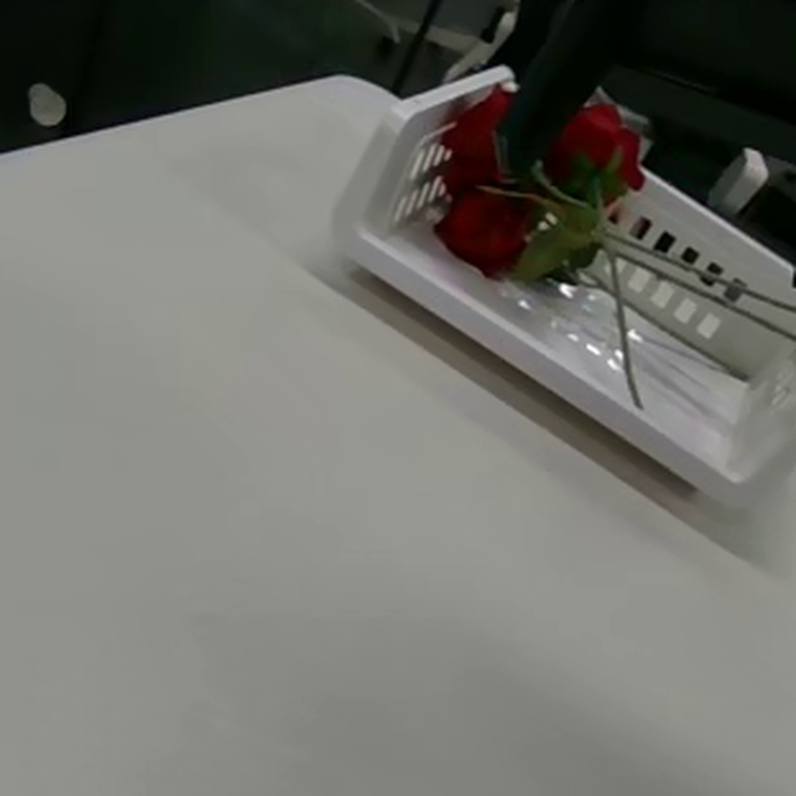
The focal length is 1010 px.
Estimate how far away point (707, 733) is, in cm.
54.1
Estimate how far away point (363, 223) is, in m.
0.70
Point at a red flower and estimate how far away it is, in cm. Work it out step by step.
Position in the image: (491, 235)
Edges: (450, 204), (522, 246)
Size in pixels = √((522 − 450)² + (246 − 204)²) = 83 px
Physical size ≈ 6.7 cm
Depth = focal length × physical size ÷ size in pixels = 1010 × 6.7 ÷ 83 = 81.5 cm
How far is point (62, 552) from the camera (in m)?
0.43
